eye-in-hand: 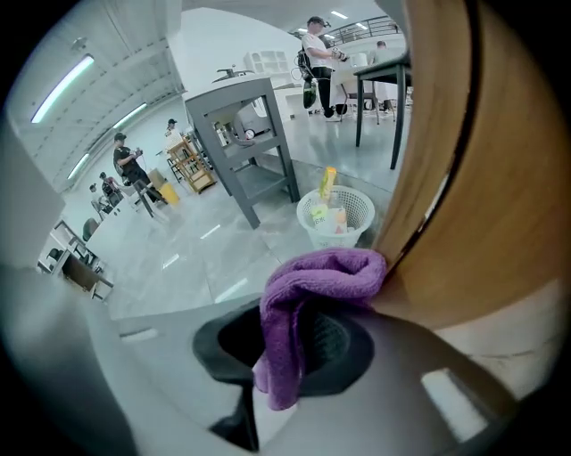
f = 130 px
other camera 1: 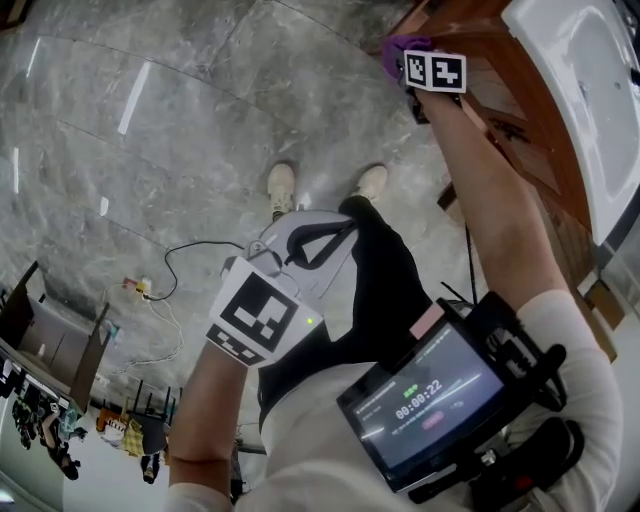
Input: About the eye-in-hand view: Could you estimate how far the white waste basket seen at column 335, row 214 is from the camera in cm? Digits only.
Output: 51.8
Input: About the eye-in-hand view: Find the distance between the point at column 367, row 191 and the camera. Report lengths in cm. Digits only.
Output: 49.1
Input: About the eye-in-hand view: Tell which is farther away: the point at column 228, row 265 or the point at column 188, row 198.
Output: point at column 188, row 198
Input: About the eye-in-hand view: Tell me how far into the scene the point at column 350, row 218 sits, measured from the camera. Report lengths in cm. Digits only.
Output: 59.0
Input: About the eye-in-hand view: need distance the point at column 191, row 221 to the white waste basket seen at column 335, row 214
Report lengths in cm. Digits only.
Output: 135.4
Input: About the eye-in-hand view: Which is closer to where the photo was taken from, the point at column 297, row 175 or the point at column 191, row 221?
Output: point at column 297, row 175
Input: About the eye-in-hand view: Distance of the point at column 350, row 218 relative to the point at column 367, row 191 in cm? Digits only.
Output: 14.7
